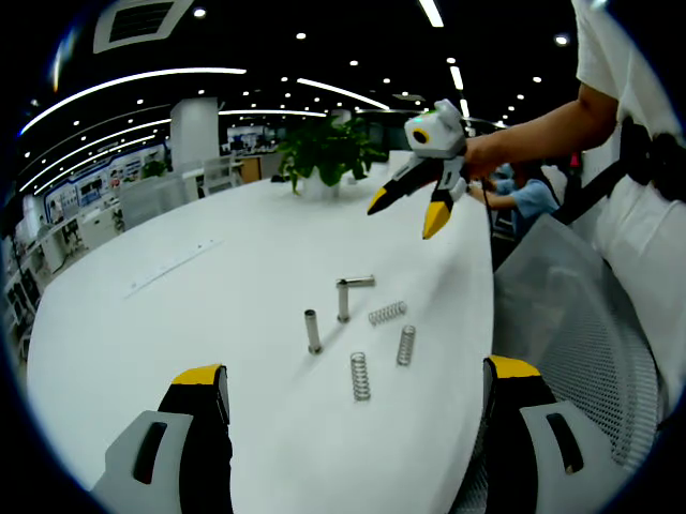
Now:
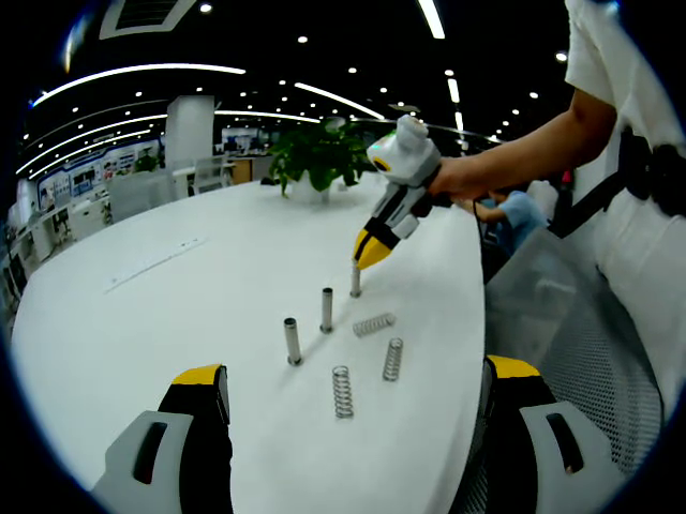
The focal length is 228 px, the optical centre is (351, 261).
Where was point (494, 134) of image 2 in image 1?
[500, 119]
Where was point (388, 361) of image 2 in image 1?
[401, 347]
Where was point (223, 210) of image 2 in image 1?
[236, 210]
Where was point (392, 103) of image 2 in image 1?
[396, 93]
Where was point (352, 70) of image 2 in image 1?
[353, 63]
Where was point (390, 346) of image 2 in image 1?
[403, 332]
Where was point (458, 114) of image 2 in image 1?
[463, 101]
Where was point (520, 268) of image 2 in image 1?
[527, 254]
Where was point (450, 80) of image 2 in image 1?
[453, 68]
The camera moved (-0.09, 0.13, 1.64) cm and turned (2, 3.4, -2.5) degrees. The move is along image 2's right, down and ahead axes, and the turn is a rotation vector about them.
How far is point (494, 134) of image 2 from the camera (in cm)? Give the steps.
Match in image 1: (500, 119)
Lens distortion: too large to triangulate
Depth by eye ≈ 455.1 cm
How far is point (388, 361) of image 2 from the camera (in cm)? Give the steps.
Match in image 1: (401, 347)
Lens distortion: too large to triangulate
Depth by eye ≈ 22.6 cm
